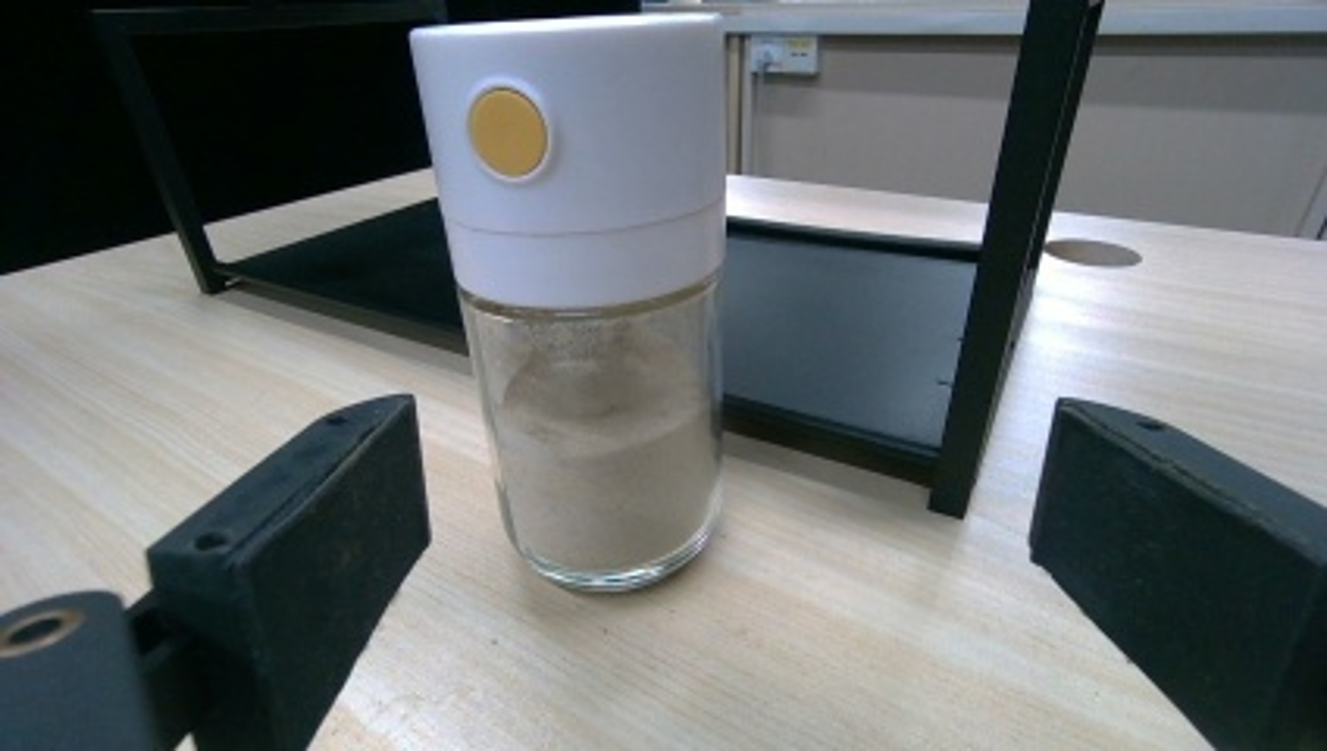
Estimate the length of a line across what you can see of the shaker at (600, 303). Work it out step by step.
Actual span ≈ 5.5 cm
Endpoints: (460, 306), (714, 301)
Span in the image = √((714 - 460)² + (306 - 301)²) = 254 px
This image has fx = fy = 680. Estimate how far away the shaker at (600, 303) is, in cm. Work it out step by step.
Distance = focal length · actual span / span in the image = 680 · 5.5 / 254 = 14.7 cm
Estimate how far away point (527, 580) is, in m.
0.18
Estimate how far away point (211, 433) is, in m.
0.26
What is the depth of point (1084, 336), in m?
0.30
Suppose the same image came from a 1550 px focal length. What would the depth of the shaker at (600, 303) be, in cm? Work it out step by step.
Distance = focal length · actual span / span in the image = 1550 · 5.5 / 254 = 33.6 cm
